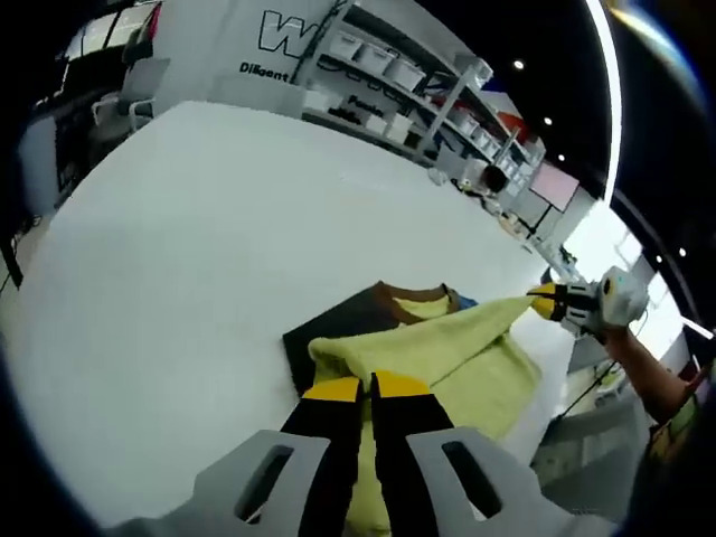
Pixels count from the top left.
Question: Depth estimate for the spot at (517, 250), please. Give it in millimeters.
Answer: 966

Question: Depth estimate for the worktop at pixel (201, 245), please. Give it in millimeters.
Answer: 189

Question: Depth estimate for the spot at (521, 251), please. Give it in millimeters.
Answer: 1027

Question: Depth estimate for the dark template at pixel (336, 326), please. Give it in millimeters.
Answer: 197

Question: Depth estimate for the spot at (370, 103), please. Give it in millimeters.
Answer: 2380

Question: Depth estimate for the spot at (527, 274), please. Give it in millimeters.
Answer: 729

